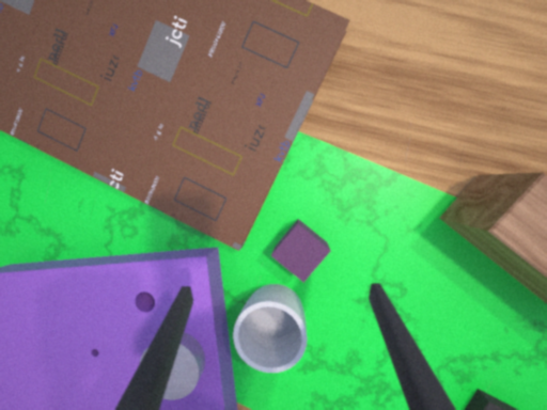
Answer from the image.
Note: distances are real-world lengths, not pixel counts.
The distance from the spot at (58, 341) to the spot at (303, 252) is 189 millimetres.
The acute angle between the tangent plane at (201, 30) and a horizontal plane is 0°.
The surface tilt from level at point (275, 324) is 0°.
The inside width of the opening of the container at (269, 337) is 40 millimetres.
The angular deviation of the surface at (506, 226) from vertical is 89°.
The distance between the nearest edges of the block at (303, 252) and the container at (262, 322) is 15 millimetres.
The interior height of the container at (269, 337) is 34 millimetres.
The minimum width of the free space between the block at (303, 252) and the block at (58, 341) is 43 millimetres.
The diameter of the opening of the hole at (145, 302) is 15 millimetres.
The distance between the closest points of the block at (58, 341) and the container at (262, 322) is 15 millimetres.
